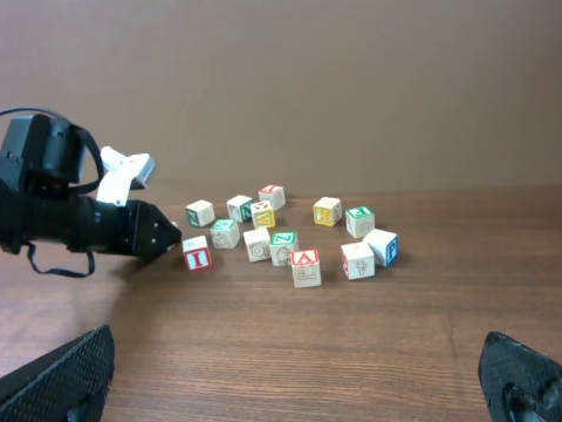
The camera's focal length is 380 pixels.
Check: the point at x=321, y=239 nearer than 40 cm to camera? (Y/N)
N

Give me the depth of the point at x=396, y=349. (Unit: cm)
About 32.4 cm

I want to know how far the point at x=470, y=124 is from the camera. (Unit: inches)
About 21.5 in

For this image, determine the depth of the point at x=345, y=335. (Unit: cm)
About 34.8 cm

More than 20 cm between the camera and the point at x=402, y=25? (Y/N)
Y

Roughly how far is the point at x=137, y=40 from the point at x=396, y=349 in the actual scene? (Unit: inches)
About 21.7 in

